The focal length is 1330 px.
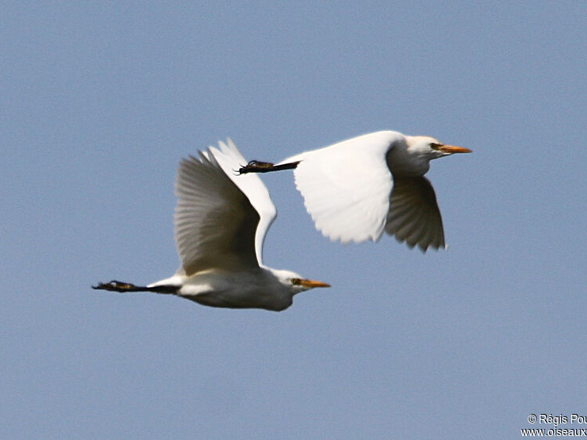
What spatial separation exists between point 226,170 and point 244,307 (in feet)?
7.24

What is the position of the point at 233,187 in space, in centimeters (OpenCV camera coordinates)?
(-68, -37, 1509)

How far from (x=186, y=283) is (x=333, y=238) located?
4.14 metres

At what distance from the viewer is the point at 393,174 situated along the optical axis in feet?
55.6

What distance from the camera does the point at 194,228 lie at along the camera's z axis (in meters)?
15.5

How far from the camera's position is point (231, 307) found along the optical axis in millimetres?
15704

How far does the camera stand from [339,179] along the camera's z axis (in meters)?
13.0

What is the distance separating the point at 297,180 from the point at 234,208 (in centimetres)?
229

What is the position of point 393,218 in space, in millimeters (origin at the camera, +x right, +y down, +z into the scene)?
(1377, -16, 18296)

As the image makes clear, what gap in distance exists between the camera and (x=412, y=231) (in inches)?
720

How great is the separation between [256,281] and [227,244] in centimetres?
56

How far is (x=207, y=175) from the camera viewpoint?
596 inches

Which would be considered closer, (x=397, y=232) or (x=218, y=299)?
(x=218, y=299)

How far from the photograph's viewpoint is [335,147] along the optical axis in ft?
48.1

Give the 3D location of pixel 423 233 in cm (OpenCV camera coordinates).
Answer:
(179, 18, 1826)

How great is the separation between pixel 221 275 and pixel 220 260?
179 mm

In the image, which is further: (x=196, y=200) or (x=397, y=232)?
(x=397, y=232)

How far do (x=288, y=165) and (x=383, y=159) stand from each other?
1590mm

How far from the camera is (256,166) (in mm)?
15727

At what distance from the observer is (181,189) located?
15.5 m
